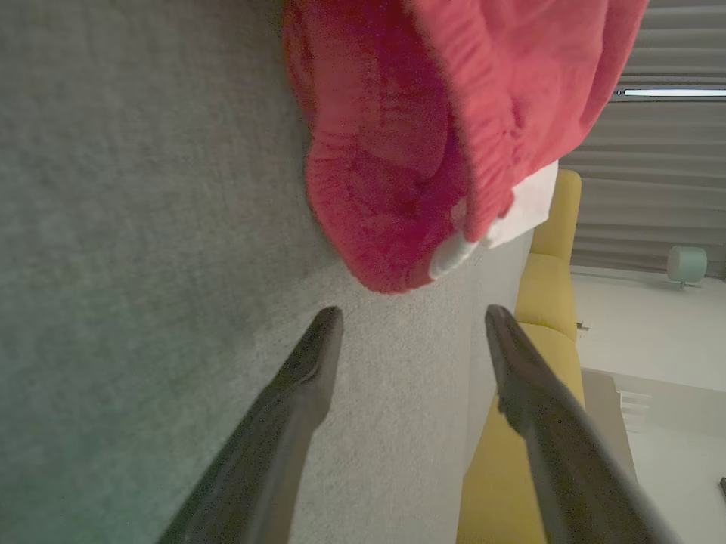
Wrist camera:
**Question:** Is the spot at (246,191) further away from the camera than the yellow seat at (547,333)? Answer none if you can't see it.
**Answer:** no

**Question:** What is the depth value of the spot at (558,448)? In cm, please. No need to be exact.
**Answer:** 6 centimeters

